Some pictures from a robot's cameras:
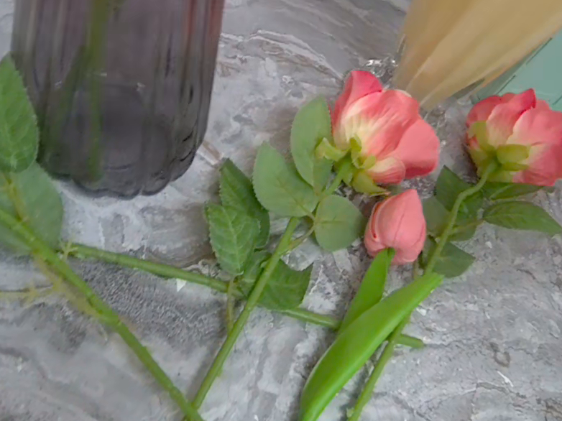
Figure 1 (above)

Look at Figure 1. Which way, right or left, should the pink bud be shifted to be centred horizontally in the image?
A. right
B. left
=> B. left
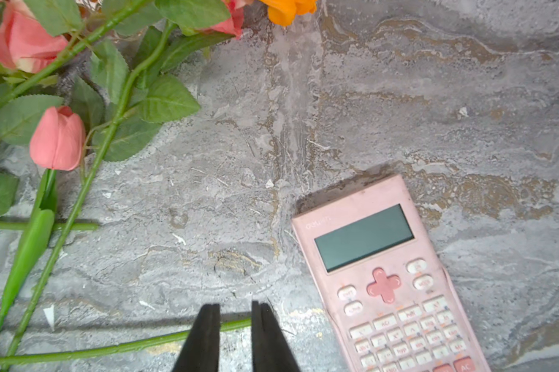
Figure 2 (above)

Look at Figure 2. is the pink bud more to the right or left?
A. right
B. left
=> B. left
